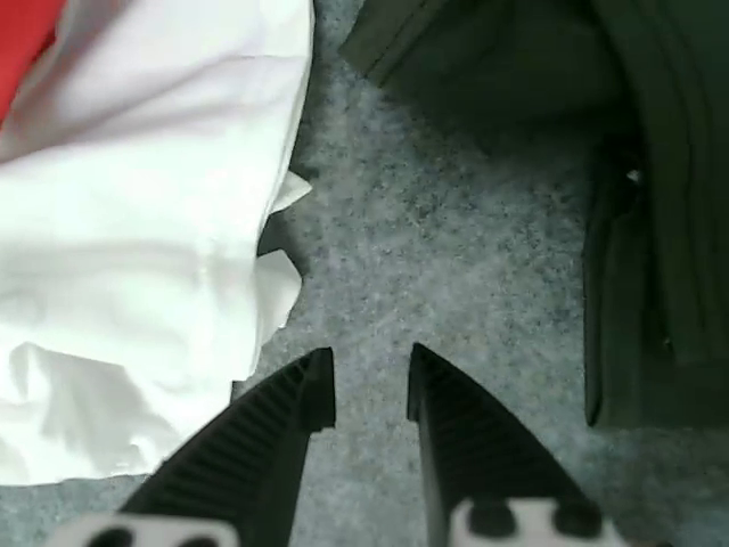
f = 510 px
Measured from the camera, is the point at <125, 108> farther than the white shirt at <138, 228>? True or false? true
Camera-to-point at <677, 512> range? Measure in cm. 21.0
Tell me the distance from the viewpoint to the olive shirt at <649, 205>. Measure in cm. 17.9
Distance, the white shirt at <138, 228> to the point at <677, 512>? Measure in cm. 23.3
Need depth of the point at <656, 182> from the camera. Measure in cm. 17.6
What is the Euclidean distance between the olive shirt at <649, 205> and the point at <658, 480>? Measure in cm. 11.3
